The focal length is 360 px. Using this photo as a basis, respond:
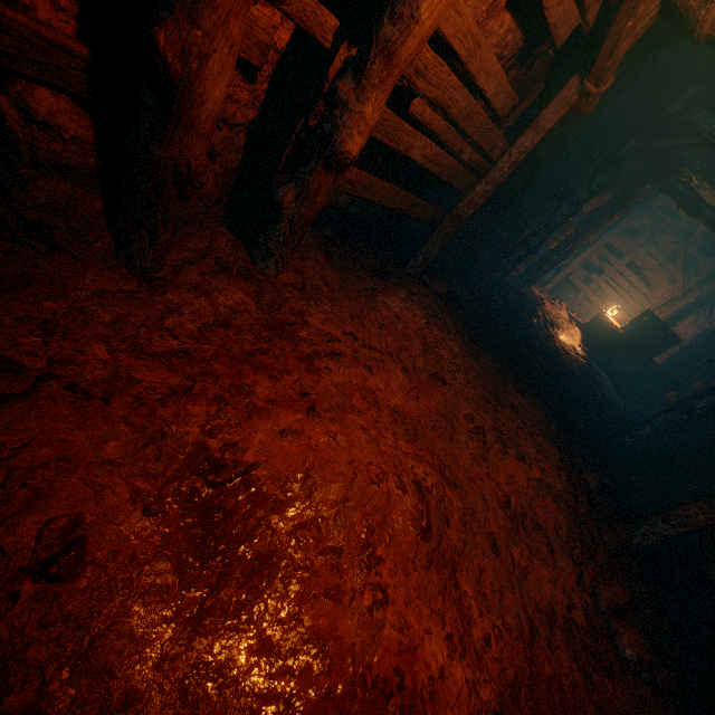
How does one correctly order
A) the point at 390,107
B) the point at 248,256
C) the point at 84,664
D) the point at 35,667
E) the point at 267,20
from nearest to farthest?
the point at 35,667
the point at 84,664
the point at 267,20
the point at 248,256
the point at 390,107

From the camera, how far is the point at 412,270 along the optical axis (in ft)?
17.3

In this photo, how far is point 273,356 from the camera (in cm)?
255

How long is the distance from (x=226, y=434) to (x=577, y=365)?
8.81m

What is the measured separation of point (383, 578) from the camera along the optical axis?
73.2 inches

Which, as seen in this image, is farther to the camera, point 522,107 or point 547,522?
point 522,107

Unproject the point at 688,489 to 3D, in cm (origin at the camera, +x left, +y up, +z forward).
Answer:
(-439, -175, 474)

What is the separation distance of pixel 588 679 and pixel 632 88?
8.08 metres

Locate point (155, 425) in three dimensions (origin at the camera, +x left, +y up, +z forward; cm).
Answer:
(104, -35, 183)

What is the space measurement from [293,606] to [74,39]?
8.93ft

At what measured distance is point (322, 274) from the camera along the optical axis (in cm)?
375

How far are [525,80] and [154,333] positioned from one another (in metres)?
5.03

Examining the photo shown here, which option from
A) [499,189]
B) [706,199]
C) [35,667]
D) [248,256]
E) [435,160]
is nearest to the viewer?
[35,667]

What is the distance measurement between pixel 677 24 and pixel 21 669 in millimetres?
6326

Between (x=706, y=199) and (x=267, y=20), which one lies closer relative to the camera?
(x=267, y=20)

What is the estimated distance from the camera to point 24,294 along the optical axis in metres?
1.83

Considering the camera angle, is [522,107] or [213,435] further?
[522,107]

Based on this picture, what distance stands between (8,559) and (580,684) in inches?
131

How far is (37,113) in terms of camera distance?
1723mm

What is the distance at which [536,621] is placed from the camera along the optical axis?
2564 millimetres

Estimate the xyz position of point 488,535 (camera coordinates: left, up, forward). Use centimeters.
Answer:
(-106, -144, 289)

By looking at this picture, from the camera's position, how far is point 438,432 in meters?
3.38

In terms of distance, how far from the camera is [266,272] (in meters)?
3.23
